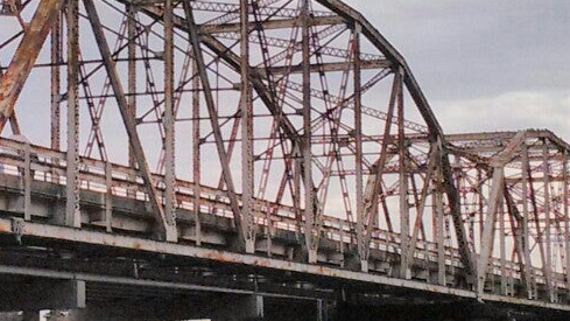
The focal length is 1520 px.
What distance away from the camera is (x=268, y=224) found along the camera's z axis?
53.2m

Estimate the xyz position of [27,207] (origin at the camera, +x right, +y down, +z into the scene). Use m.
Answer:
(-6.27, 1.14, 36.92)

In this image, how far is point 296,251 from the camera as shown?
59084 millimetres

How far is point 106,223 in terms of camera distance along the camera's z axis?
40921 mm

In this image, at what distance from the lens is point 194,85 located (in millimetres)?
52910

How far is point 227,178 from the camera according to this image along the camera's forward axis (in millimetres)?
47619

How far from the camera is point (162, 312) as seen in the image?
75.8 m

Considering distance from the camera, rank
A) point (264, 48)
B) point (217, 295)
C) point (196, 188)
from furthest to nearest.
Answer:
point (217, 295), point (264, 48), point (196, 188)

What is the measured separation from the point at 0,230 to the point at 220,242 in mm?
16319

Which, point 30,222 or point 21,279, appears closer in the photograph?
point 30,222

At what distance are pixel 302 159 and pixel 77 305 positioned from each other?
12162mm

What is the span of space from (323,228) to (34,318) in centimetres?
1255

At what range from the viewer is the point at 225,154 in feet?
156

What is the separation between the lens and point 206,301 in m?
70.8

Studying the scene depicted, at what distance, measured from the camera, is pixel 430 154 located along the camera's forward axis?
7835 cm

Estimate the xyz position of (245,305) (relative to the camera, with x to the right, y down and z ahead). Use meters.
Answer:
(-1.79, 6.50, 68.65)

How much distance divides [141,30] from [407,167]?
30.7m

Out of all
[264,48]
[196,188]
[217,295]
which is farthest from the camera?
[217,295]

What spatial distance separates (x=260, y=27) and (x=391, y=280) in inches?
606

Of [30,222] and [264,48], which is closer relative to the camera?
[30,222]

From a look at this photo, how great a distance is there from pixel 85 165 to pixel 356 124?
24.8 meters

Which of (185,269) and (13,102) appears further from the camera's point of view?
(185,269)

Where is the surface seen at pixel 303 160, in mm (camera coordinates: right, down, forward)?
(717, -1, 58695)
